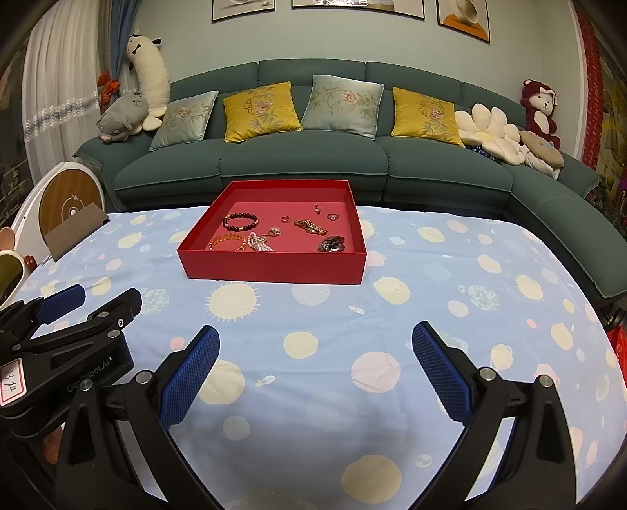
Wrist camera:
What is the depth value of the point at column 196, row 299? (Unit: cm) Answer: 27.6 cm
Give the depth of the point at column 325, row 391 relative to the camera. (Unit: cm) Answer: 18.9 cm
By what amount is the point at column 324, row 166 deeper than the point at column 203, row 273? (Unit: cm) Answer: 60.2 cm
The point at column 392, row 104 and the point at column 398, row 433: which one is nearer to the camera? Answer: The point at column 398, row 433
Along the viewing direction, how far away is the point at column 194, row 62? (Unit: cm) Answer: 121.3 cm
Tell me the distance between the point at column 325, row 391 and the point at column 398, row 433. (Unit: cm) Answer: 7.7 cm
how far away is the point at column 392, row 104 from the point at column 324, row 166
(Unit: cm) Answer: 75.6 cm
